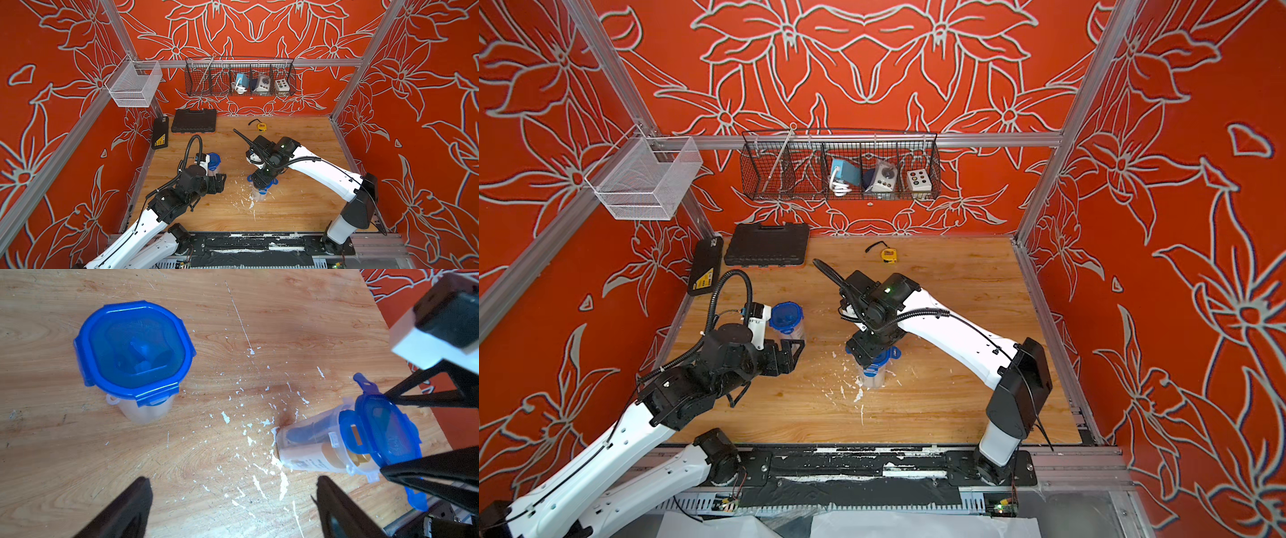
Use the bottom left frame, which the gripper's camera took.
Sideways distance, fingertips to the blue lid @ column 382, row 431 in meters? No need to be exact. 0.15 m to the right
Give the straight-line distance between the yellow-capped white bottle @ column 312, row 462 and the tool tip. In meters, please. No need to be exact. 0.20 m
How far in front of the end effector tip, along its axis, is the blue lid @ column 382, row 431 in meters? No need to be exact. 0.09 m
